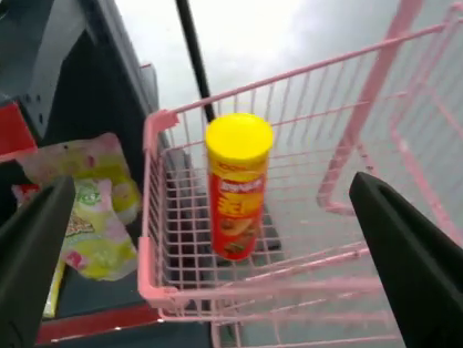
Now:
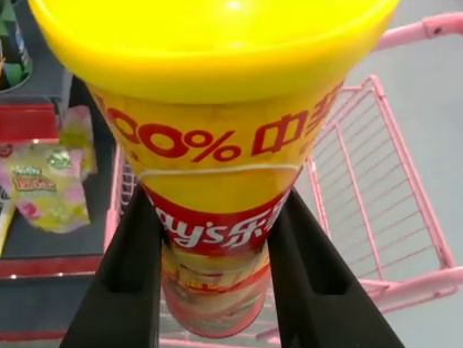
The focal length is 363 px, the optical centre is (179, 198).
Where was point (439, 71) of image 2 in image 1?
out of view
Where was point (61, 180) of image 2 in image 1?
[95, 217]
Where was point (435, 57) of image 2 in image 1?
out of view
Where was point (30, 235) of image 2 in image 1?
[83, 288]
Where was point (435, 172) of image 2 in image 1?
out of view
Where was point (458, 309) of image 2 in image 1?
out of view
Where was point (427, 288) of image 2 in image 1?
out of view
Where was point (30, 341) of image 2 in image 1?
out of view
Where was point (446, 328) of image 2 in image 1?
out of view
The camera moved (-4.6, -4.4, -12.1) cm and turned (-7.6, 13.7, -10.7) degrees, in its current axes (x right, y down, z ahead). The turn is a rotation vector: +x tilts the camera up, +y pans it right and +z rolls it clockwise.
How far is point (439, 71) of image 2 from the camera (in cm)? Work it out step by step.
Match in image 1: out of view, so can't triangulate
Depth: about 189.1 cm
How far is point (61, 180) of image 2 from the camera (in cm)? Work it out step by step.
Match in image 1: (95, 217)
Lens distortion: small
Without the rotation = (95, 217) rotated by (7.6, -13.7, 10.7) degrees = (-2, 142)
Shift in x = -2 - 61 = -63 px
Pixels from centre = -2 - 179 = -181 px
Depth = (focal length * move right - pixels from centre * move ahead) / shift = (363 * (-4.6) - (-181) * (-12.1)) / (-63) = (-1669.8 - 2190.1) / (-63) = -3859.9 / (-63) = 61.3 cm
